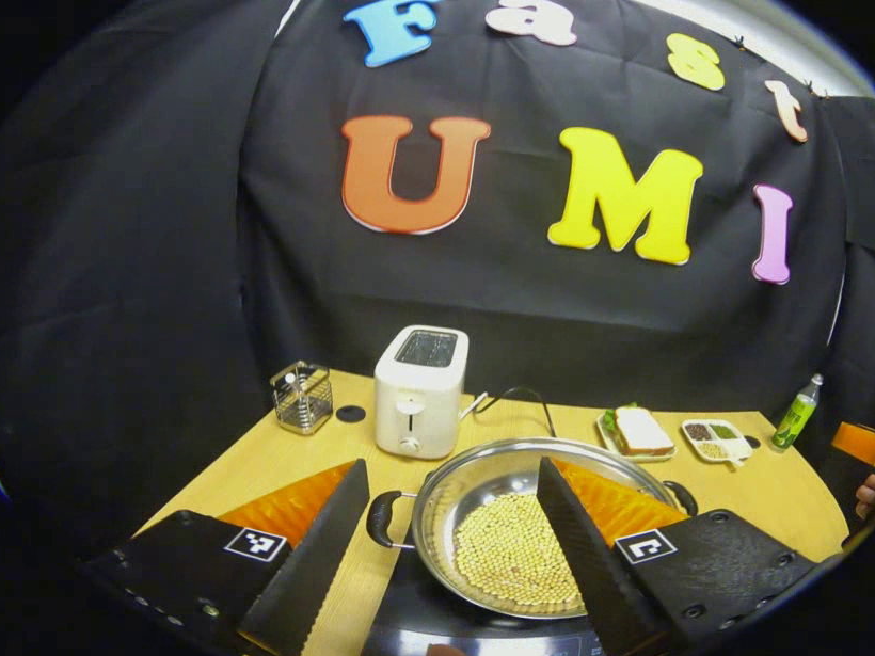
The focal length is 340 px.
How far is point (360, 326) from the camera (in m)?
0.756
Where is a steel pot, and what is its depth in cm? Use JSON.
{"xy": [492, 472], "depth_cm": 34.7}
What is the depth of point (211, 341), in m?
0.611
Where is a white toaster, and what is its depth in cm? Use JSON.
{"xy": [420, 367], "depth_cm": 47.5}
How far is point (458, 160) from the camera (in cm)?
63.3
